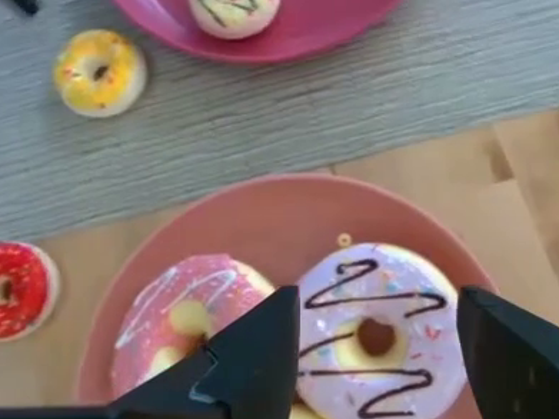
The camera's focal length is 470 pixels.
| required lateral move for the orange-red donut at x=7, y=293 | left |
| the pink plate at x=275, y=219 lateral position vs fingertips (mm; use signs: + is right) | -44 |
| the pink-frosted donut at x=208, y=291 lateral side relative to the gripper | left |
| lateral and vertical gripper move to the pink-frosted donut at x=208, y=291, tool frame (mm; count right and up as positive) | -68, -37 |
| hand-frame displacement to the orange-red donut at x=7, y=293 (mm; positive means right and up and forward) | -182, -55, 113 |
